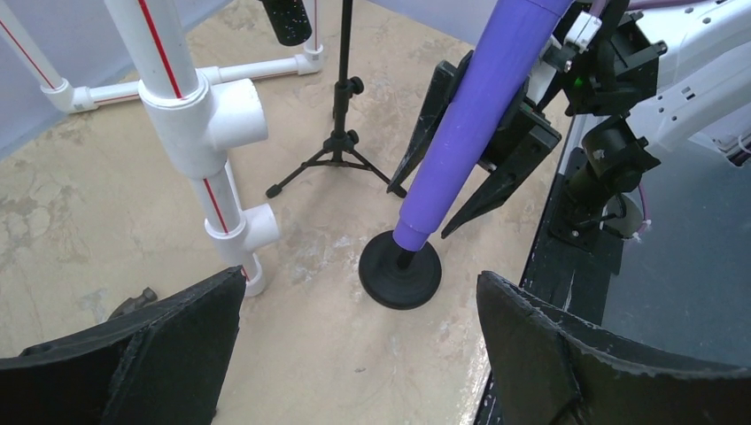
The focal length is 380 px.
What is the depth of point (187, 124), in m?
0.199
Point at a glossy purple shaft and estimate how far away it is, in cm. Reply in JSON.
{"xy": [520, 27], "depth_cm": 19.5}
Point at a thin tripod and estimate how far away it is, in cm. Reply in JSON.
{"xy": [340, 143], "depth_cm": 52.5}
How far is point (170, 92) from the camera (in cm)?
18.4
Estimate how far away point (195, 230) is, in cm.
50.1
